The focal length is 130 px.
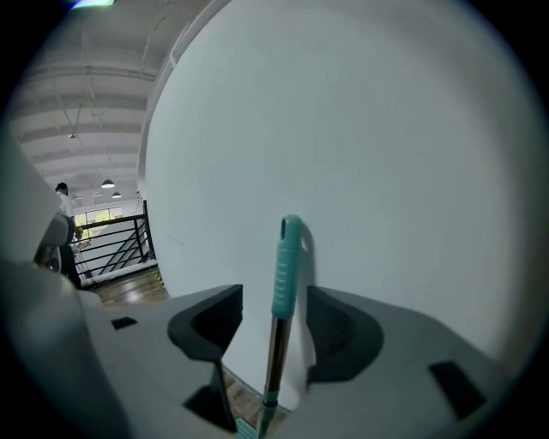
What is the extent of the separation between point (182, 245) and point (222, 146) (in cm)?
35.0

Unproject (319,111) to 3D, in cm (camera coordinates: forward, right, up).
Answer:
(9.3, 3.9, 9.6)

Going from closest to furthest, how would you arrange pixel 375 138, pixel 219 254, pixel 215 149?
pixel 375 138 < pixel 215 149 < pixel 219 254

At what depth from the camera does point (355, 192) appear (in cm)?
9.1

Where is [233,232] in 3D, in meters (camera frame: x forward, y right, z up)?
(0.185, -0.062, -0.021)

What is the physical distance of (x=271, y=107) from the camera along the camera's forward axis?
0.119 meters

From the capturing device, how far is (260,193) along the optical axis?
0.145 metres

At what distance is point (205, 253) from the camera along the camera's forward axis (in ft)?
0.847

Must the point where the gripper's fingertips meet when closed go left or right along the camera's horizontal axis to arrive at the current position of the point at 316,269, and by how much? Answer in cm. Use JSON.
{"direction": "right", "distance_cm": 4.7}

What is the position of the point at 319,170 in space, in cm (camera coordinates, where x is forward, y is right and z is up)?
(10.4, 3.8, 4.2)

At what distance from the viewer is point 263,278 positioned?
16.2 cm

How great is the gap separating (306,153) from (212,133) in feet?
0.603

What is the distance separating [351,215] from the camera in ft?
0.312

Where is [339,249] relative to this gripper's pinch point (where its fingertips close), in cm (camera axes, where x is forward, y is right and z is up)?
(-0.2, 6.2, 2.7)

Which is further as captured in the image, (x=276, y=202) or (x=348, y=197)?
(x=276, y=202)

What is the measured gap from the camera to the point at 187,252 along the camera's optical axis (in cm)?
34.0

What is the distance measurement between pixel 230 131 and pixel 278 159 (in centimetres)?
10.2

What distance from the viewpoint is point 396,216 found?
75 millimetres

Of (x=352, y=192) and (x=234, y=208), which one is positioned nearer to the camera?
(x=352, y=192)

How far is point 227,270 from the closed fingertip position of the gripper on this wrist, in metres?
0.137

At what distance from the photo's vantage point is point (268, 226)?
5.75 inches

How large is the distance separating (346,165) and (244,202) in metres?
0.123

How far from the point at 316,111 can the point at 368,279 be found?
0.505 ft

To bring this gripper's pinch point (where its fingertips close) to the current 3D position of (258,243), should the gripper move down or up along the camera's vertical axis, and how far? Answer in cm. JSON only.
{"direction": "up", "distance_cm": 2.3}

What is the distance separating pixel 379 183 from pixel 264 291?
0.179 m

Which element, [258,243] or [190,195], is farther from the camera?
[190,195]

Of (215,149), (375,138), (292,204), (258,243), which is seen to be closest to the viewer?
(375,138)
